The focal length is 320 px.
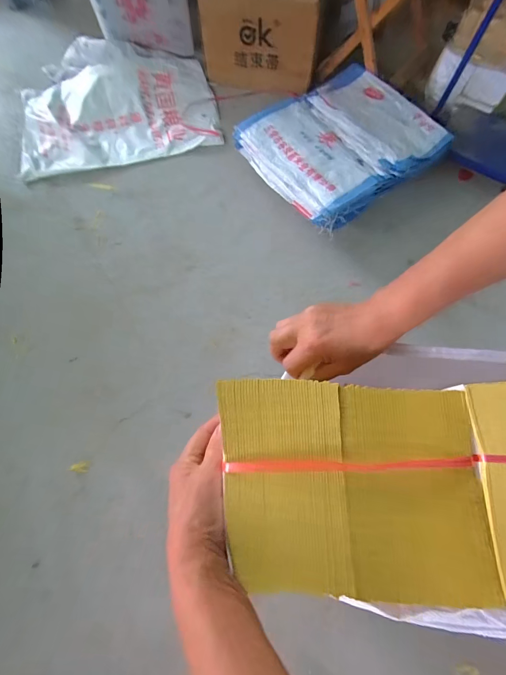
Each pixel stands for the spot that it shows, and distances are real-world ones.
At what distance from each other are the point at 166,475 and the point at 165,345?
16.72 inches

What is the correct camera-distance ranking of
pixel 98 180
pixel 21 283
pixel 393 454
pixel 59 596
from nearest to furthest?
1. pixel 393 454
2. pixel 59 596
3. pixel 21 283
4. pixel 98 180

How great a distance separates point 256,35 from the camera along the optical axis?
1266 mm

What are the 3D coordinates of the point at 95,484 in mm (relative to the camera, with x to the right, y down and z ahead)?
(-505, 470, 1015)

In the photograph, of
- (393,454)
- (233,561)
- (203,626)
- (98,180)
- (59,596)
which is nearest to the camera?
(203,626)

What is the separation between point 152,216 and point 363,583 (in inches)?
51.72

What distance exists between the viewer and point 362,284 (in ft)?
3.949

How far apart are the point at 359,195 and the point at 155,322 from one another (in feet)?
2.781

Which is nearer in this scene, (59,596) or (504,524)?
(504,524)

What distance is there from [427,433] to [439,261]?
0.163 meters

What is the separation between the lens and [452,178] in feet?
4.073

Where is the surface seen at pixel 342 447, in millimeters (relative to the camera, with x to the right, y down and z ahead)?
(76, 93, 269)

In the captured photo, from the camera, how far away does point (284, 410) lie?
27.5 cm

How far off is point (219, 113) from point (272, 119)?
347 mm

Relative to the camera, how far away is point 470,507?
25.3cm

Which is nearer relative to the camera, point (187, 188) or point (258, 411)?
point (258, 411)

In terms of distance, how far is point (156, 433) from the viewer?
3.464 feet

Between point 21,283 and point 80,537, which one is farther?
point 21,283

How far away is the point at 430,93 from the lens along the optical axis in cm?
136.9

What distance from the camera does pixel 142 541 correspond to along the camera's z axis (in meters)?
0.932

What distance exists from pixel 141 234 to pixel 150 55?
831mm

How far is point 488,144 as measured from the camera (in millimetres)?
1235

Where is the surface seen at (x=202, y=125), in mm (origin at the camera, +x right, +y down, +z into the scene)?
(-219, -917, 1373)
